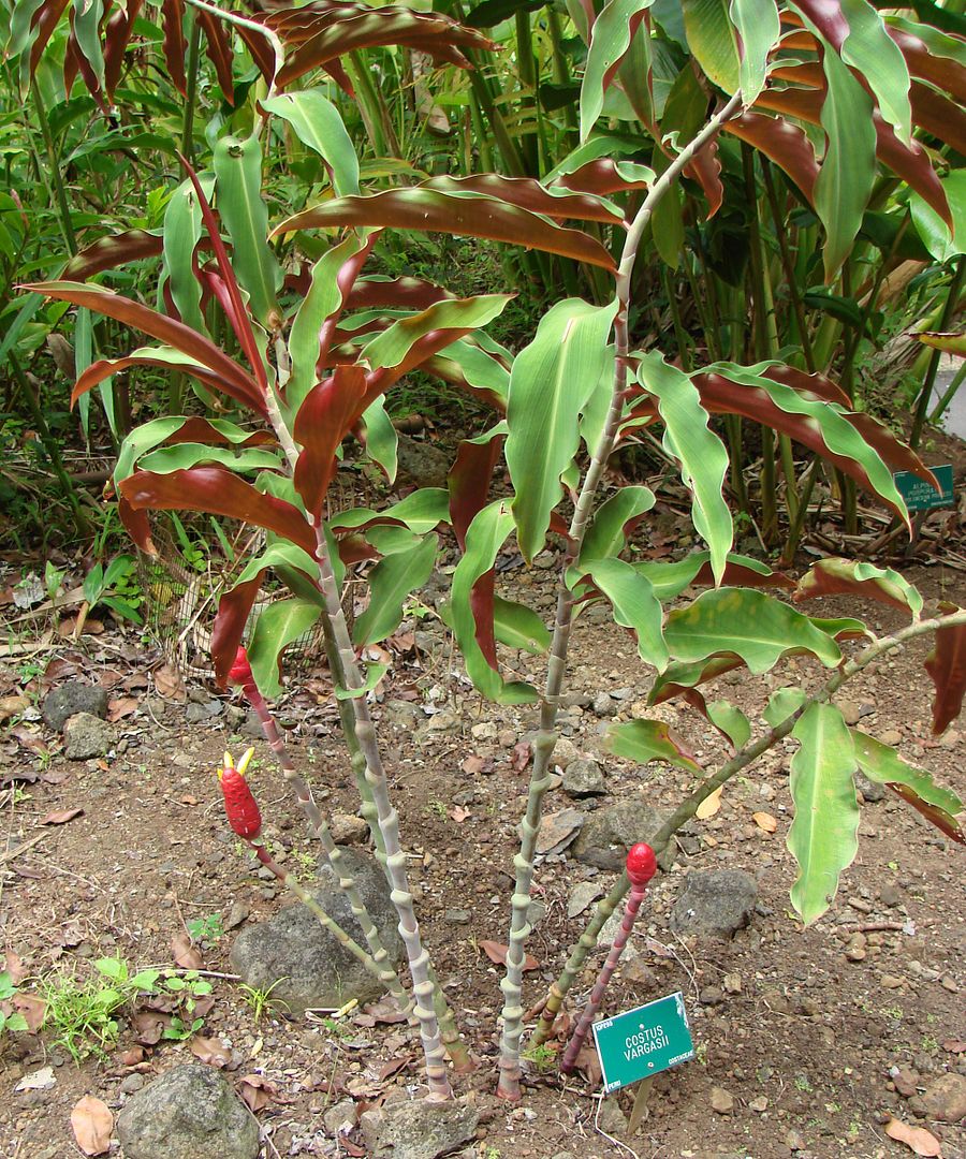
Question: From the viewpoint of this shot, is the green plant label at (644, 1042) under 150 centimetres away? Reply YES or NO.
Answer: NO

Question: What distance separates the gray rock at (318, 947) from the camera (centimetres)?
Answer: 235.9

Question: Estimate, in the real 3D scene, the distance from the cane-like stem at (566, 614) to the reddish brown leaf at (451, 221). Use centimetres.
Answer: 49.2

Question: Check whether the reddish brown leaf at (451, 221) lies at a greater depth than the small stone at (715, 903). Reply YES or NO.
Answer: NO

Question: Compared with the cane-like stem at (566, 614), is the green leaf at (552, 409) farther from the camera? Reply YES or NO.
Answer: NO

